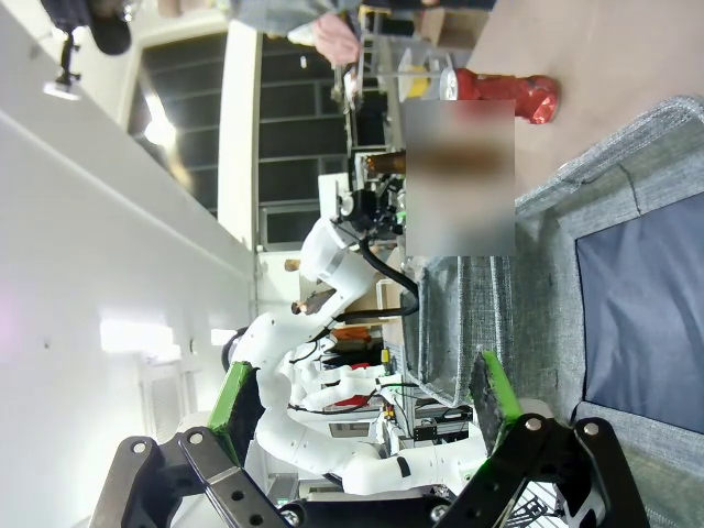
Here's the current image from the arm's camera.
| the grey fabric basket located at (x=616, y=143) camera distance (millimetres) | 188 |
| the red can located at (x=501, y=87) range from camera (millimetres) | 349 |
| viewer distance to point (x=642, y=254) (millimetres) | 254 |
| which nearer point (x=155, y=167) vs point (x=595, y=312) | point (x=595, y=312) |
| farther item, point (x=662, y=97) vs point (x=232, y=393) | point (x=662, y=97) |
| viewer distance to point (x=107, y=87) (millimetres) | 3485 |
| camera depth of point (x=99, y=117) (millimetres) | 2155 |
